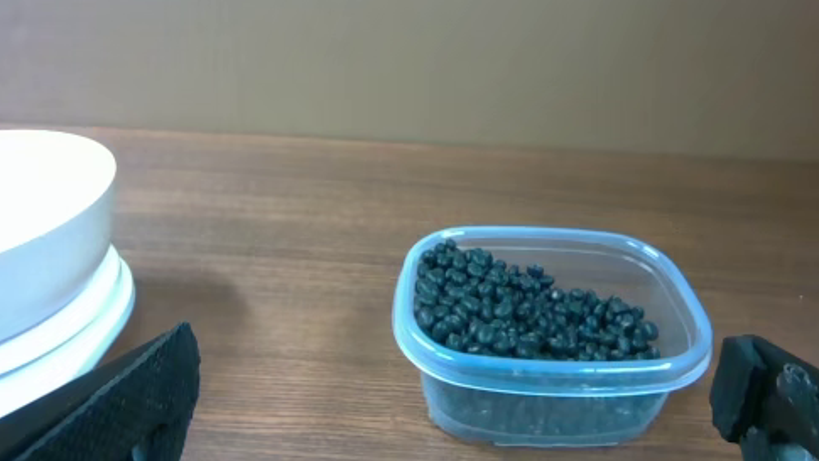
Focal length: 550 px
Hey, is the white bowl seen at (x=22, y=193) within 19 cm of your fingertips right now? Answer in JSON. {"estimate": false}
